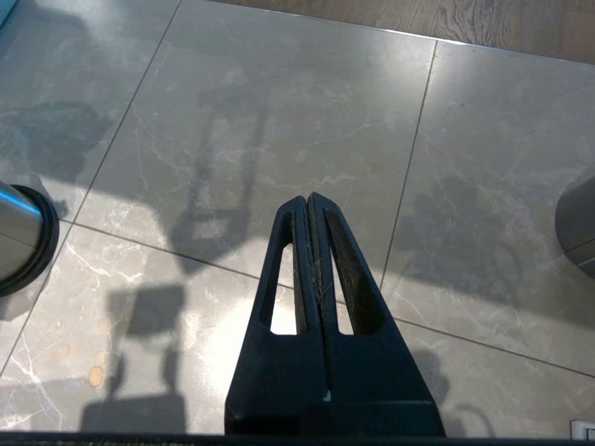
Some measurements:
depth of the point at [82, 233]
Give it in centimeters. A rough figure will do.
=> Close to 74 centimeters.
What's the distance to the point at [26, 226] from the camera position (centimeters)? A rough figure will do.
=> I'd estimate 68 centimeters.
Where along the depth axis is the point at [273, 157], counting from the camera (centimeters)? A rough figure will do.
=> Around 78 centimeters.
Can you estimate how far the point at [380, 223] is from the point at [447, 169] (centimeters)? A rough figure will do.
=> Somewhere around 16 centimeters.
